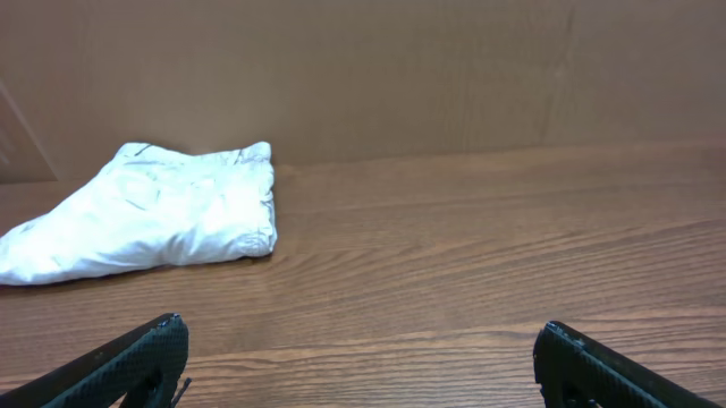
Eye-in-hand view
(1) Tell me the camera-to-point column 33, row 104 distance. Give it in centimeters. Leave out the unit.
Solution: 53
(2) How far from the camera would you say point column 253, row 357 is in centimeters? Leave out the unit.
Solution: 29
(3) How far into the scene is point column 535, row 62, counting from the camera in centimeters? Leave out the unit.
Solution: 56
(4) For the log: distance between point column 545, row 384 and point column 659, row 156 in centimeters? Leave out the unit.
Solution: 67
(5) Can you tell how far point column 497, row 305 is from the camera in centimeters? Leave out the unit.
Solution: 33
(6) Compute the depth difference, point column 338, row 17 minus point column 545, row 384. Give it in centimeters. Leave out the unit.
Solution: 41
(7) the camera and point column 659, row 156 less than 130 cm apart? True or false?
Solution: True.
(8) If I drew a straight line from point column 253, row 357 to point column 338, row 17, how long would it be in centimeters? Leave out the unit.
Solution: 44
